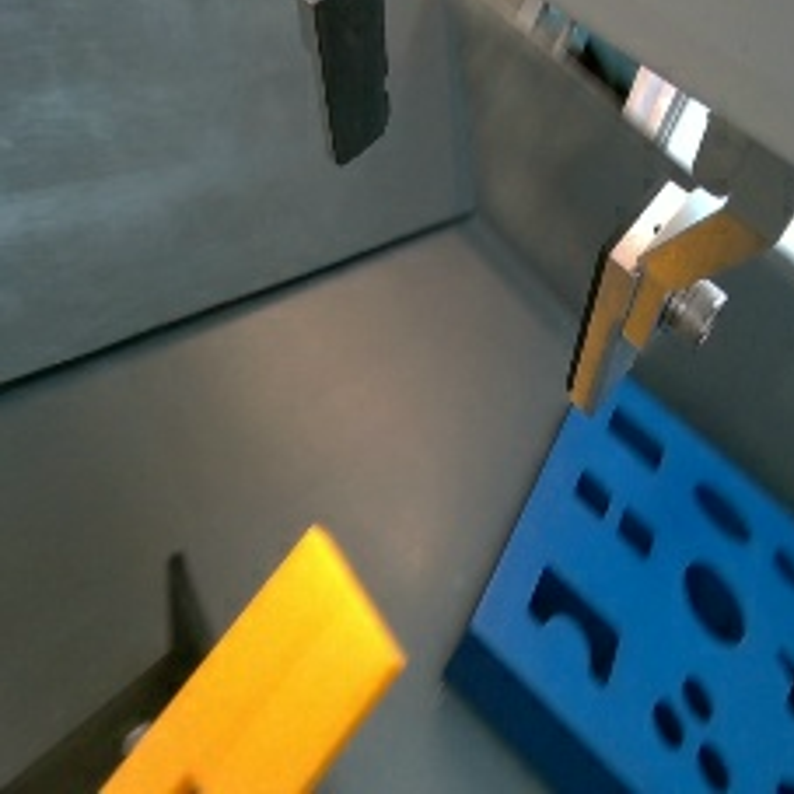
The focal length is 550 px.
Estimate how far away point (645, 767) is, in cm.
27.0
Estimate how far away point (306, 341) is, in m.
0.426
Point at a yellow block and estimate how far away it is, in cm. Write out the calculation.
Pixel: (313, 655)
Edges: (210, 659), (333, 757)
Size in the image = sqrt((333 - 210)**2 + (757 - 659)**2) = 157 px
Physical size ~ 5.6 cm
Distance = focal length * physical size / size in the image = 550 * 5.6 / 157 = 19.6 cm
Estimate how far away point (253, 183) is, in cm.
43.0
